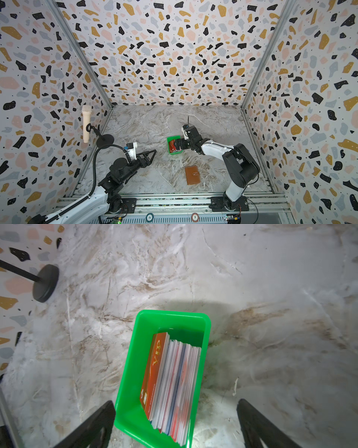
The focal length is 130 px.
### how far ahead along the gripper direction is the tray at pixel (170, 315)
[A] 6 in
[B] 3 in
B

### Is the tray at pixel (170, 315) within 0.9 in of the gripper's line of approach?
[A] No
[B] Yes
A

